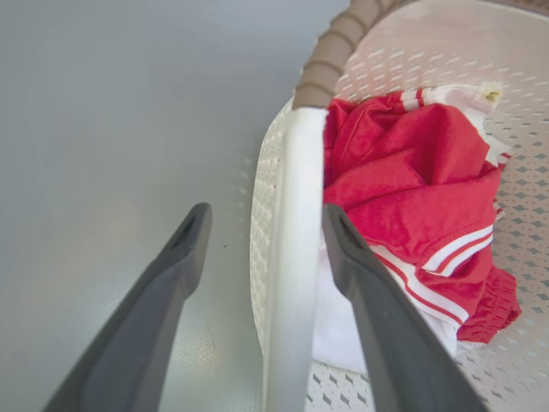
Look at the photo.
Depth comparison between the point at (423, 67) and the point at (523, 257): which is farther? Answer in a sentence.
The more distant is the point at (523, 257).

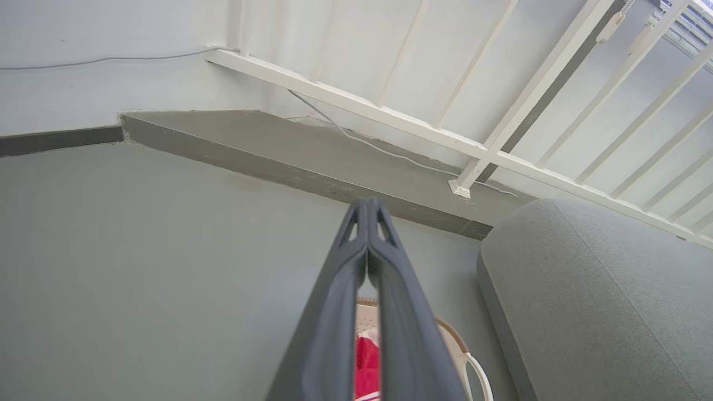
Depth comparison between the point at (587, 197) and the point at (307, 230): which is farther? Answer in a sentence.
The more distant is the point at (587, 197).

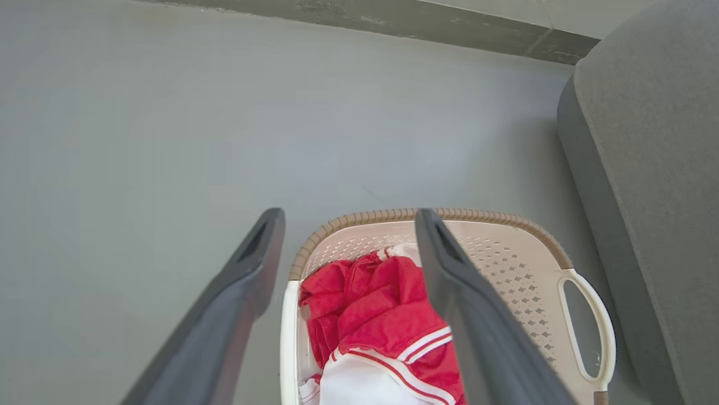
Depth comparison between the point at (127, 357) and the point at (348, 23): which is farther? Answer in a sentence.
The more distant is the point at (348, 23).

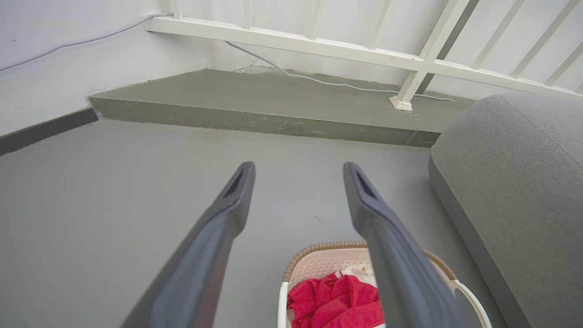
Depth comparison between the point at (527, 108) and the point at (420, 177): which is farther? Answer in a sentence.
The more distant is the point at (420, 177).

